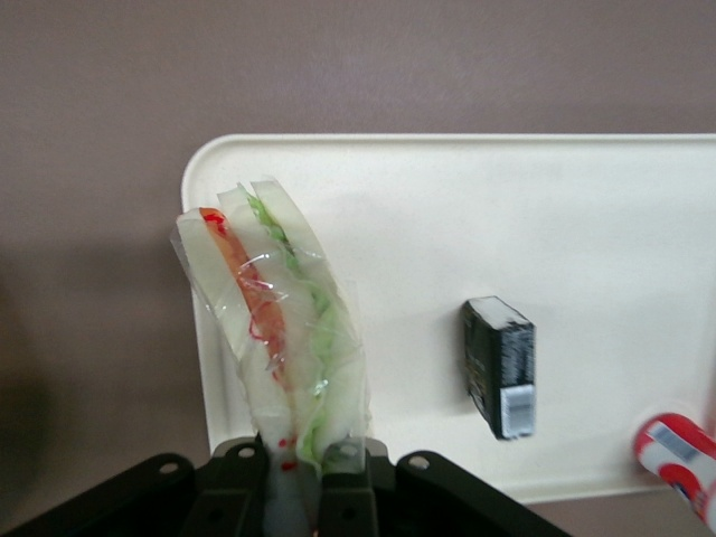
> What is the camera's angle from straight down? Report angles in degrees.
roughly 14°
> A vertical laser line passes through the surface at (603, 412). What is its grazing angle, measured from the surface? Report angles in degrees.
roughly 90°
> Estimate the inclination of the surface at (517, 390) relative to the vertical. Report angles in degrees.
roughly 86°
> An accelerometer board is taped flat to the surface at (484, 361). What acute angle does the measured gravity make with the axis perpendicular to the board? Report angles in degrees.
roughly 86°
